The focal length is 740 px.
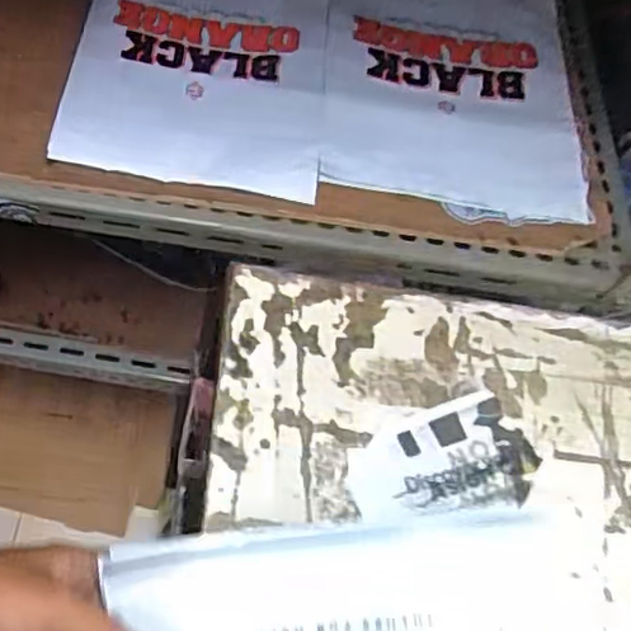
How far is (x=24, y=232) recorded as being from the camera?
38.28 inches

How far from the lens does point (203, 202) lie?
2.192ft

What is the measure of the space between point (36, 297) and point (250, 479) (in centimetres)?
53.0

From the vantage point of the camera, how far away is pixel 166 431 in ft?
4.66

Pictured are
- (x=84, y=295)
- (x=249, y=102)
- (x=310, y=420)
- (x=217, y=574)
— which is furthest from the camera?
(x=84, y=295)

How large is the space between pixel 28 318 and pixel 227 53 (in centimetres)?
48.4

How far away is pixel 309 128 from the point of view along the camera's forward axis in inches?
28.50

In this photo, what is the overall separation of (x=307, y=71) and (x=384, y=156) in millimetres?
122

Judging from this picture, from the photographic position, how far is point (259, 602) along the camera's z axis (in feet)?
1.39

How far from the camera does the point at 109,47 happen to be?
0.72 meters

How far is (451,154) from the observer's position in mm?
744

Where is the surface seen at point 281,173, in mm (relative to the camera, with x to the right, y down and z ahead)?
(-36, -136, 693)

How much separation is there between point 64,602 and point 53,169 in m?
0.41

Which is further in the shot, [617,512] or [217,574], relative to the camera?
[617,512]

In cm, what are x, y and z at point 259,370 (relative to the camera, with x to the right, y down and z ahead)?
(-5.3, 4.4, 64.8)

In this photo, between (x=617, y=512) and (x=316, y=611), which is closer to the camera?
(x=316, y=611)

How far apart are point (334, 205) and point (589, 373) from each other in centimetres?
26.8

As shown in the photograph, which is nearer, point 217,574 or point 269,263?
point 217,574

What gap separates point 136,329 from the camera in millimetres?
1022

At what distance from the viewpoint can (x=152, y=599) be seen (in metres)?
0.41

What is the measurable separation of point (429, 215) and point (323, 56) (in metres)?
0.21

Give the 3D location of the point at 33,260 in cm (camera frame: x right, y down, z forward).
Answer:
(-39.8, -7.7, 98.2)

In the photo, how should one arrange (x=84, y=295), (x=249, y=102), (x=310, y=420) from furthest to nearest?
1. (x=84, y=295)
2. (x=249, y=102)
3. (x=310, y=420)
